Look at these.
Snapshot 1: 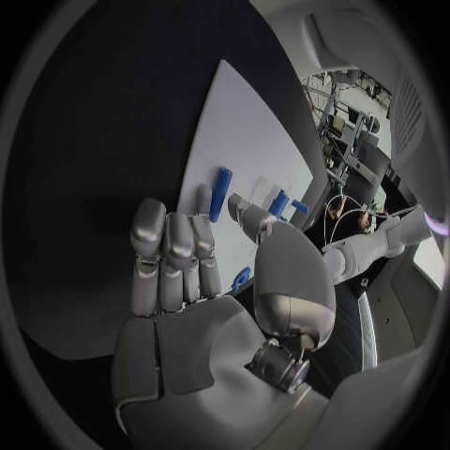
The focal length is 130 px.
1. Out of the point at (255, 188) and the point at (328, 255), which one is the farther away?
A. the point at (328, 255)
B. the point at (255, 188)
A. the point at (328, 255)
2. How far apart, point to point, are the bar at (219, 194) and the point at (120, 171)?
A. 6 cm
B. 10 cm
B. 10 cm
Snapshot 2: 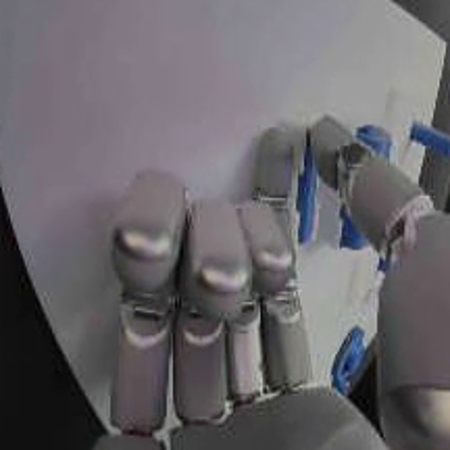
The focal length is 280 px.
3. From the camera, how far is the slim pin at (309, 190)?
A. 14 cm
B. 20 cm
A. 14 cm
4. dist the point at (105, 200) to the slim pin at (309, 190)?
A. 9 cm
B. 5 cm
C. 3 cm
A. 9 cm
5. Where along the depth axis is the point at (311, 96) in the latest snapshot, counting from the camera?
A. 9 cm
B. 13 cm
B. 13 cm
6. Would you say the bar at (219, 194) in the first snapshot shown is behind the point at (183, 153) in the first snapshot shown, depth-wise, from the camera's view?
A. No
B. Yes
B. Yes
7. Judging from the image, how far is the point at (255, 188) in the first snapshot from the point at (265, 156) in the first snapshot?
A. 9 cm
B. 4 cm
B. 4 cm
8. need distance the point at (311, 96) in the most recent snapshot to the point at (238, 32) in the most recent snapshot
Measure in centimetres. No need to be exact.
5 cm.
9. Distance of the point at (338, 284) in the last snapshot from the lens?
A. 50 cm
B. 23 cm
B. 23 cm
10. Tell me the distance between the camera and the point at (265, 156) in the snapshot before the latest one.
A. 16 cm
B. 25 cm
A. 16 cm
